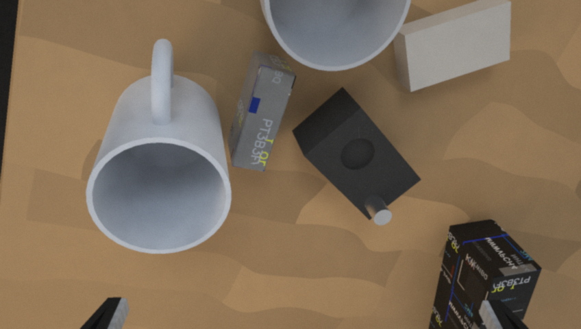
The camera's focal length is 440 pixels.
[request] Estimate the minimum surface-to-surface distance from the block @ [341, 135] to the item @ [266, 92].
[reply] about 2.4 cm
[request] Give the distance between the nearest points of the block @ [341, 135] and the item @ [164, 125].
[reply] about 5.7 cm
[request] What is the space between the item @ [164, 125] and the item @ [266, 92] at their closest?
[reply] about 0.8 cm
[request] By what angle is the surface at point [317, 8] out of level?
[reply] about 0°
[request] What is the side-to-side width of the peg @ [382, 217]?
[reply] about 1.4 cm
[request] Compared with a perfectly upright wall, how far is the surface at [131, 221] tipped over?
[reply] about 0°
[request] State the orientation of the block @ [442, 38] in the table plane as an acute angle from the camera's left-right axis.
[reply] about 14°
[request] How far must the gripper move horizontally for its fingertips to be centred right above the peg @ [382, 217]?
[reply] about 15.2 cm
